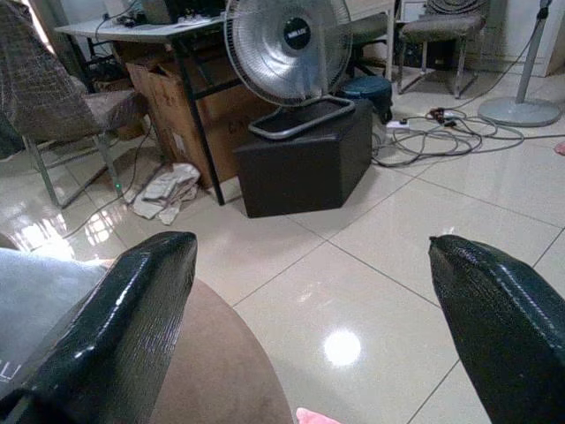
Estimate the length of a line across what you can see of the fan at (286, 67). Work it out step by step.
Physical size: about 37.5 cm
Endpoints: (236, 70), (346, 65)
Size in the image = sqrt((346 - 236)^2 + (70 - 65)^2) = 110 px
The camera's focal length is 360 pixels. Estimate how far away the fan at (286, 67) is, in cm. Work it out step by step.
Distance from the camera = focal length * physical size / size in the image = 360 * 37.5 / 110 = 122.7 cm
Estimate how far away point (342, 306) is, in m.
0.98
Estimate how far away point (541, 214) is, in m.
1.15
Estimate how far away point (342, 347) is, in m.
0.89
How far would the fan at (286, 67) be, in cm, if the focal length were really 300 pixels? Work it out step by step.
Distance from the camera = focal length * physical size / size in the image = 300 * 37.5 / 110 = 102.3 cm
